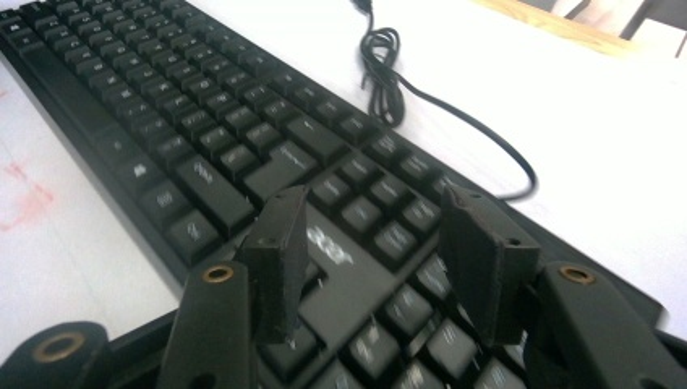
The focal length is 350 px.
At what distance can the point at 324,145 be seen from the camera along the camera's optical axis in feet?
0.59

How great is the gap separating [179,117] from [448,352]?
0.569 ft

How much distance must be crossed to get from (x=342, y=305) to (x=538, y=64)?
266 millimetres

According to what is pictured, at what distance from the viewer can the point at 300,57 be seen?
27.2 cm

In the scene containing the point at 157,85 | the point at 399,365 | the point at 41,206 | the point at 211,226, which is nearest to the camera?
the point at 399,365

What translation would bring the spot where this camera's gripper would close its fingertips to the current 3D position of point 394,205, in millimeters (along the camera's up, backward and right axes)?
(2, -46, 14)

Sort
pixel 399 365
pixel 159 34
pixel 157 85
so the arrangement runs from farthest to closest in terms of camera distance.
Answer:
1. pixel 159 34
2. pixel 157 85
3. pixel 399 365

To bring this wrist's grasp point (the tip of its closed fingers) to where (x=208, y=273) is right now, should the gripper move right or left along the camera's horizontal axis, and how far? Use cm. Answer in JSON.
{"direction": "left", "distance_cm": 3.5}

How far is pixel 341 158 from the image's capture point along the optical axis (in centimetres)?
17.9

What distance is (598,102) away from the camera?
254 mm

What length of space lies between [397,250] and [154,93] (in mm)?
165

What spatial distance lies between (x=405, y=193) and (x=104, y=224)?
146 millimetres

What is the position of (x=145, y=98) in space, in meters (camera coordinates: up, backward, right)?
(0.056, -0.206, -0.117)

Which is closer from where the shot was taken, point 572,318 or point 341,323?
point 572,318

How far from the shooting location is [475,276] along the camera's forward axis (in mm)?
82

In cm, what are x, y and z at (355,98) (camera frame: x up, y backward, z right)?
(6.6, -24.3, 0.9)

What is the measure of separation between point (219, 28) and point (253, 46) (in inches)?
1.31

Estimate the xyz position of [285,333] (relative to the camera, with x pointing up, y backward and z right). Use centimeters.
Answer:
(-3.1, -7.8, -1.3)

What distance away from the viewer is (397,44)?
26.7cm

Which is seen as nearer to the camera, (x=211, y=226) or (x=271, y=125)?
(x=211, y=226)

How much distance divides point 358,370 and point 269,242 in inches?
2.72

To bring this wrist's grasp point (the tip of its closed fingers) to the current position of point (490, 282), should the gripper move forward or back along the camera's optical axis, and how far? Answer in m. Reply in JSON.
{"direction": "back", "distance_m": 0.037}

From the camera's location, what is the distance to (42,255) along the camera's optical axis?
0.520 ft

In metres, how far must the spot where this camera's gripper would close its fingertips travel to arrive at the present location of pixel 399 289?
0.04

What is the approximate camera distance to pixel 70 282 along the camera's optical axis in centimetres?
15.1

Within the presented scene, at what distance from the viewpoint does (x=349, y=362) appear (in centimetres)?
12.0
